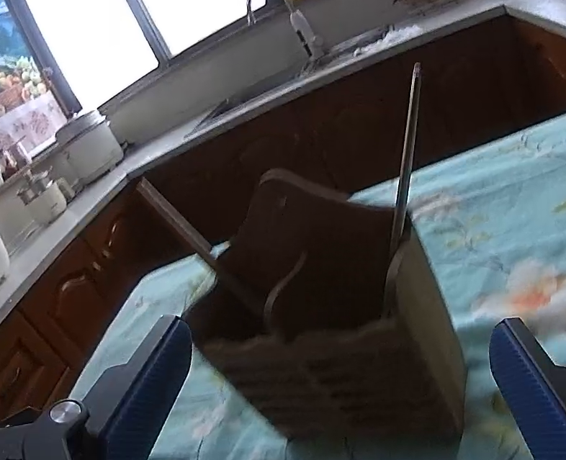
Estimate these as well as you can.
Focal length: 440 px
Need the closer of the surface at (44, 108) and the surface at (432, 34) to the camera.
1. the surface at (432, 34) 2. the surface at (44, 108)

1

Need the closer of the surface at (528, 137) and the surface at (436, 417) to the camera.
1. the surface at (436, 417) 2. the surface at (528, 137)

1

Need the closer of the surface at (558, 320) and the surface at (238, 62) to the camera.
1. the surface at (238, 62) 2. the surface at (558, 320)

2

